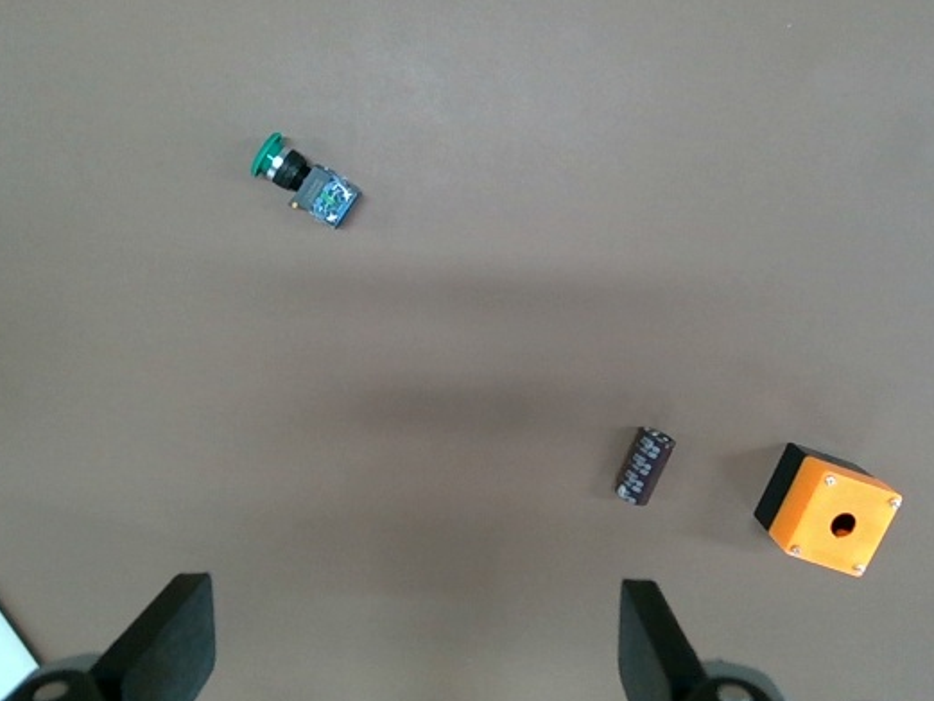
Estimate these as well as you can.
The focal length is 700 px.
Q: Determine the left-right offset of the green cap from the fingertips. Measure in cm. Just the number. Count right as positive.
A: -12.9
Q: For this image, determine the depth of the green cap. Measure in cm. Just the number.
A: 51.3
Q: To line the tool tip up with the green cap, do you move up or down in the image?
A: up
